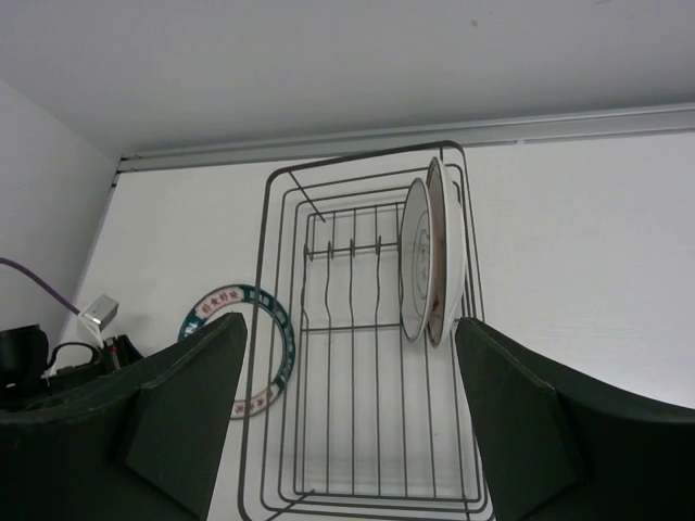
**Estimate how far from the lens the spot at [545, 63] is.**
0.544m.

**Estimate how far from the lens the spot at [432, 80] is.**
0.593m.

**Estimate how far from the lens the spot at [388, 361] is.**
0.532m.

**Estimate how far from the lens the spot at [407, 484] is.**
0.476m.

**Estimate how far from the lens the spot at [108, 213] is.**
0.772m.

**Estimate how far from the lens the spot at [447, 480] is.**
0.466m.

